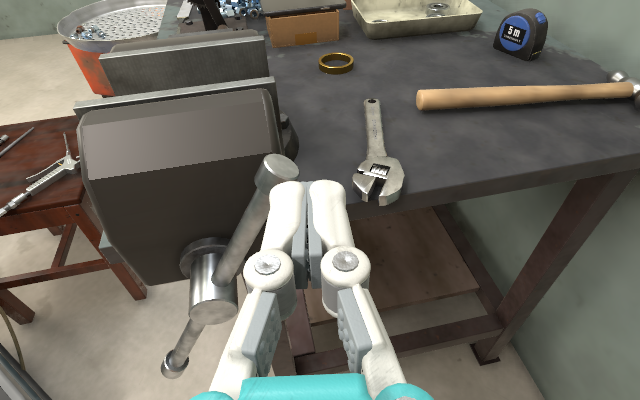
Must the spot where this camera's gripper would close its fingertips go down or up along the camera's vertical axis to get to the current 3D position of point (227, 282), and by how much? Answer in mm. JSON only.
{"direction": "down", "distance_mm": 44}

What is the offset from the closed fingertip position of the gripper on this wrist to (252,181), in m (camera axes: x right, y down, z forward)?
(-0.038, -0.017, 0.105)

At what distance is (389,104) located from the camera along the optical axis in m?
0.518

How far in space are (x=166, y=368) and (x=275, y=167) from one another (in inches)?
8.16

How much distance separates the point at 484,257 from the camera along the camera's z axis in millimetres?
1084

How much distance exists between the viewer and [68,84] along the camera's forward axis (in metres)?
2.229

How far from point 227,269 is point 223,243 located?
0.031m

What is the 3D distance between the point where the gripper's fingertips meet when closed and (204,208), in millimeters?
127

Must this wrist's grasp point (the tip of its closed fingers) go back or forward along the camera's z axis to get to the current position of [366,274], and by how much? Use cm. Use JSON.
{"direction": "back", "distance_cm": 2.9}

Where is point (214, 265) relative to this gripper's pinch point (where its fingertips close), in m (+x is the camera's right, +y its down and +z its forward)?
(-0.064, 0.036, 0.115)

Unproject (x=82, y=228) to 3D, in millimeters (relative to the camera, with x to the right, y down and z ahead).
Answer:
(-590, 71, 909)

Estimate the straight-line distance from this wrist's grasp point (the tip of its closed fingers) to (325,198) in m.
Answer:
0.010

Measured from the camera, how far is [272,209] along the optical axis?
113 millimetres

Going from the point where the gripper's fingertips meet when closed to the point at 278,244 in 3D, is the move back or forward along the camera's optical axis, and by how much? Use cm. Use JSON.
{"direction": "back", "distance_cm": 2.0}

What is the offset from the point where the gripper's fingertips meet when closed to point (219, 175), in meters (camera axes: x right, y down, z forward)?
(-0.056, -0.021, 0.100)

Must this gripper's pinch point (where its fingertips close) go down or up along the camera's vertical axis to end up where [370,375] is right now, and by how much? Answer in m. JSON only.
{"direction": "down", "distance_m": 0.030}

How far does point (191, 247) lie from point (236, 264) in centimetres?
4.4

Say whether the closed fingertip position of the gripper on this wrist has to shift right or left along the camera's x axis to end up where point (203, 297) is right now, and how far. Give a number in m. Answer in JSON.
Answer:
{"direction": "left", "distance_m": 0.066}

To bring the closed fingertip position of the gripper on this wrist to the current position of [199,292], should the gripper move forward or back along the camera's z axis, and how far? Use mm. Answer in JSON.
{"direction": "forward", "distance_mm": 102}

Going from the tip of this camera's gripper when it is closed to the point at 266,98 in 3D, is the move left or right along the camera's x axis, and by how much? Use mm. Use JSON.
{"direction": "left", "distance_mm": 29}
